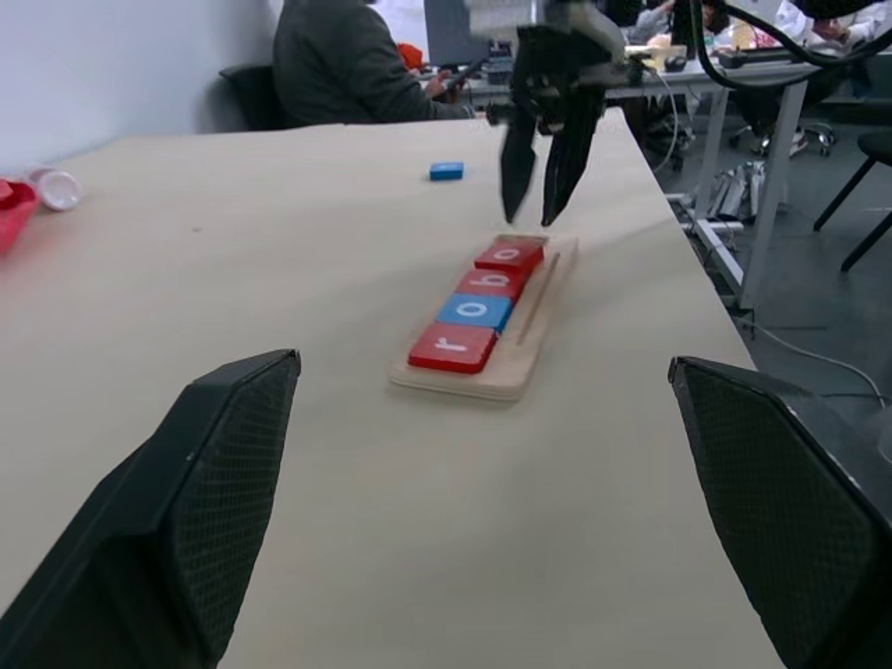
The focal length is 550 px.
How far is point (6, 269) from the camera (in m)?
0.390
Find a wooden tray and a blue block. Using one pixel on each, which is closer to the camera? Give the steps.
Wooden tray: pixel (503, 382), depth ≈ 21.0 cm
Blue block: pixel (463, 310), depth ≈ 24.8 cm
Compare the depths: 21.0 < 24.8
Answer: wooden tray
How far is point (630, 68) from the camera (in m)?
0.288
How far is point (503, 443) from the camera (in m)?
0.193
